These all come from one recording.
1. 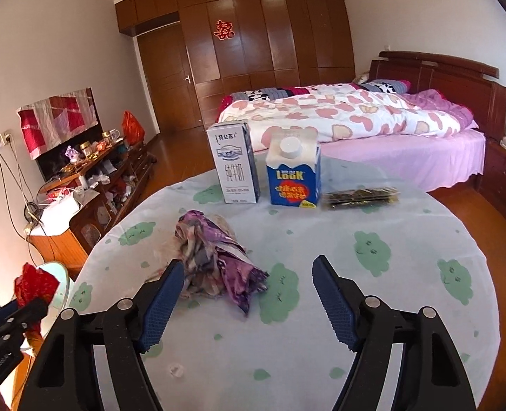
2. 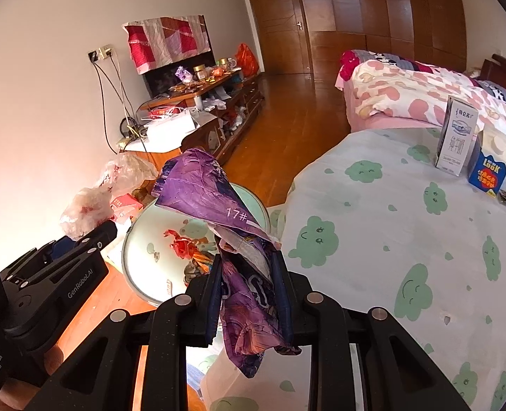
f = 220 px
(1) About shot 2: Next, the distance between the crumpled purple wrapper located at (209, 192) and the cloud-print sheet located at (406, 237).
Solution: About 0.224 meters
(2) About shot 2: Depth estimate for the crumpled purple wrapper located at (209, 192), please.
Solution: About 0.119 meters
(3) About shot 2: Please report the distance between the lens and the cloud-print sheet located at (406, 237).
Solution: About 0.204 meters
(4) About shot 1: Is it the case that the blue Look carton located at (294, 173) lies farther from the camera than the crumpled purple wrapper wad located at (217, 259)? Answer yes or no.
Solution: Yes
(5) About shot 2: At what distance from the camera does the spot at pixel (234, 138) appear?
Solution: About 1.516 meters
